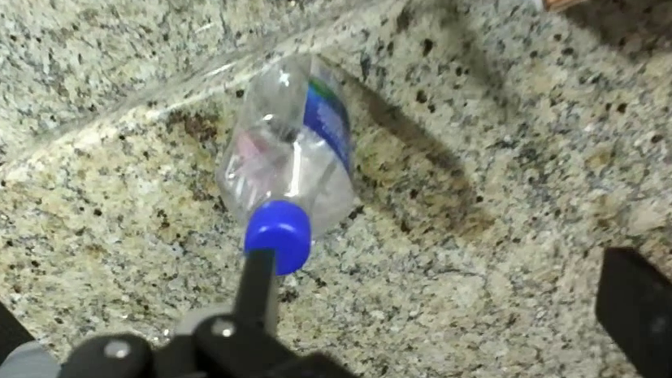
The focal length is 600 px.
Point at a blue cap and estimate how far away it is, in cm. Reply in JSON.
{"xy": [279, 231], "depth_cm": 26.1}
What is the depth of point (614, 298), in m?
0.15
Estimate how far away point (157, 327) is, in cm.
53.1
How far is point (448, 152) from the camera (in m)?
0.44
